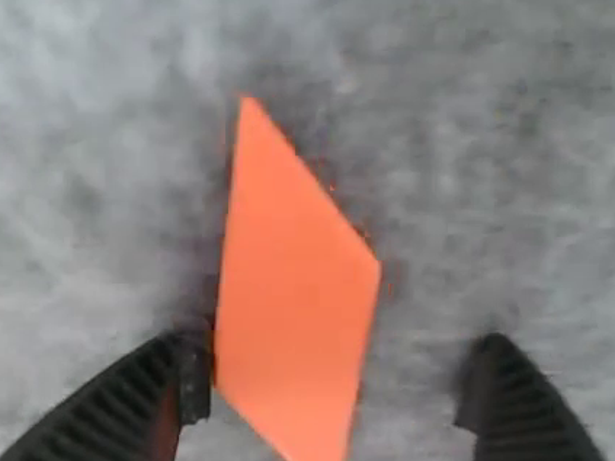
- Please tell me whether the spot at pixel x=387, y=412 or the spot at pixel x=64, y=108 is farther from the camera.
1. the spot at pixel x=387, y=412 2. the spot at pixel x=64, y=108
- 1.
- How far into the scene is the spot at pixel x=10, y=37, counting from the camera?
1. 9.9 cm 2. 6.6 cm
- 1.
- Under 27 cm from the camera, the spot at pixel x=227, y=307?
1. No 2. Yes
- 2.
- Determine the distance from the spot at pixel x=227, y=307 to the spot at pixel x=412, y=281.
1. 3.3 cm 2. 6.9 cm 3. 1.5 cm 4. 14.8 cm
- 1.
